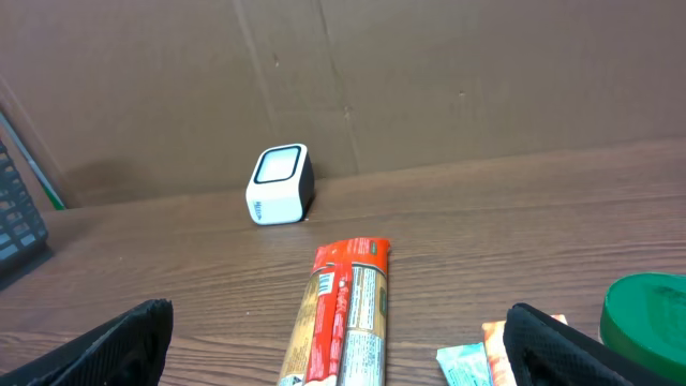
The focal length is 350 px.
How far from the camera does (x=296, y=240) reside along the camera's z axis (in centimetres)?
49.2

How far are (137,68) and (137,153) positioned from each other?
196mm

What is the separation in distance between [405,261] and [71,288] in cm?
50.0

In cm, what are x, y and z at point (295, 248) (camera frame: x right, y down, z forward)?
(-6.1, 7.7, 47.5)

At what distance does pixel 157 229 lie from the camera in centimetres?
64.1

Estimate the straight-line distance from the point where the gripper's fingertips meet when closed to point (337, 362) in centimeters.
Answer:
18.0

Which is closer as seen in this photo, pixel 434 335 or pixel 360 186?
pixel 434 335

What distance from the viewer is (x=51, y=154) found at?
0.848 m

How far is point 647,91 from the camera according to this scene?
18.96 inches

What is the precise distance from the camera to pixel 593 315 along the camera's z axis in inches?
11.09

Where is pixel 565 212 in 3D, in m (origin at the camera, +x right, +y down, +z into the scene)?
(0.266, 0.025, 0.406)

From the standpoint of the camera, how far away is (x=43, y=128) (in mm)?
813

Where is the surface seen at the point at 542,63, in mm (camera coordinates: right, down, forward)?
(294, -185, 499)

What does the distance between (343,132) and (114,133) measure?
526 millimetres

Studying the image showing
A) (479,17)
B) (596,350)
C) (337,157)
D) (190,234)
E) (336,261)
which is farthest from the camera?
(337,157)

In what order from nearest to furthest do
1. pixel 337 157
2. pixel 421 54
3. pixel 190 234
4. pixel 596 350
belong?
pixel 596 350
pixel 421 54
pixel 190 234
pixel 337 157

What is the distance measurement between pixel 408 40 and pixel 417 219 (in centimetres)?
27.5

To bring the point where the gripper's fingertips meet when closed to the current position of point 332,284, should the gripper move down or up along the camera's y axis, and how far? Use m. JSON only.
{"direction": "down", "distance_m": 0.052}

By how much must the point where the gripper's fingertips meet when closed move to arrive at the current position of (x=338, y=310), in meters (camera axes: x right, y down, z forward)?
(-0.001, 0.066, 0.199)

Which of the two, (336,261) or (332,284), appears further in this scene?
(336,261)

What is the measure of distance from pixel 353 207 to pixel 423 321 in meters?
0.250

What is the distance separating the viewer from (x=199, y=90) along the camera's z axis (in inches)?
26.01

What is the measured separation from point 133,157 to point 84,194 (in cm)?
23.1

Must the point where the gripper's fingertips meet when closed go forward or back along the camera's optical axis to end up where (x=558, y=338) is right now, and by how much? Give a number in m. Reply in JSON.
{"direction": "back", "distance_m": 0.022}

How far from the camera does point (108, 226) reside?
70.9 centimetres

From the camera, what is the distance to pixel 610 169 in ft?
1.525

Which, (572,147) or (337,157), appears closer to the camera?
(572,147)
